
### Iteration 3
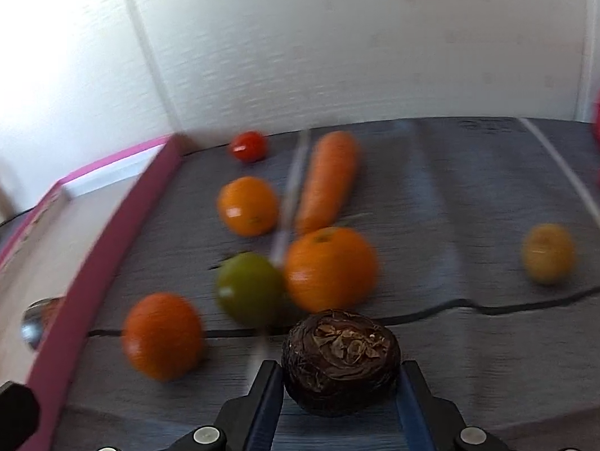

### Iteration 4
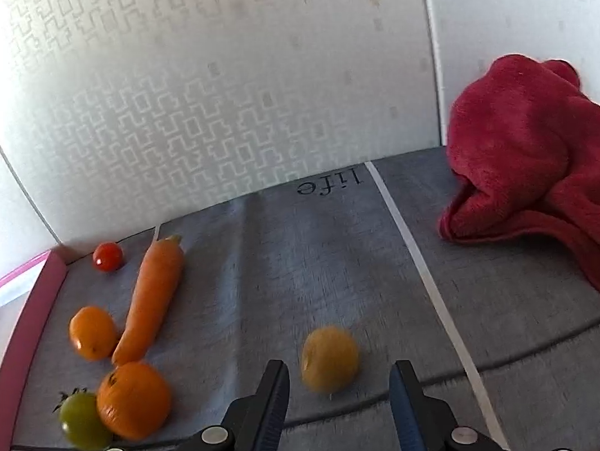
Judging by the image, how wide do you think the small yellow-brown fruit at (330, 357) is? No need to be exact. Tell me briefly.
25 millimeters or so.
